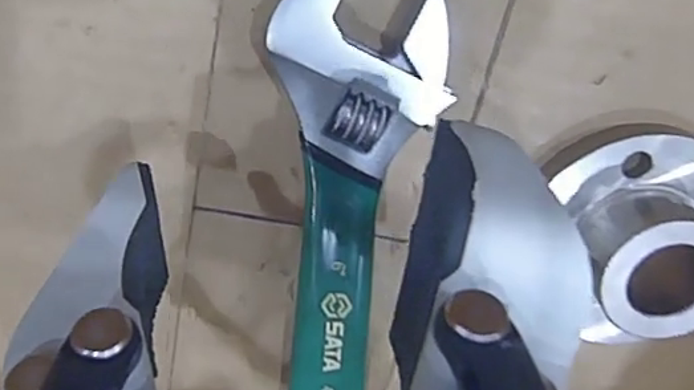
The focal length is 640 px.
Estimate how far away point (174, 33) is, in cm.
13.9
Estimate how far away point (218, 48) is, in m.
0.140
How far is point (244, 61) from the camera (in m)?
0.141
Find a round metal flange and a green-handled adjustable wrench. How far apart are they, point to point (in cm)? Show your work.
Round metal flange: pixel (664, 210), depth ≈ 13.3 cm
Green-handled adjustable wrench: pixel (362, 102), depth ≈ 13.7 cm
Gap across the image ≈ 6.8 cm
Depth gap = 13.7 − 13.3 = 0.4 cm
Total distance = √(gap across the image² + depth gap²) = √(6.8² + 0.4²) = 6.8 cm
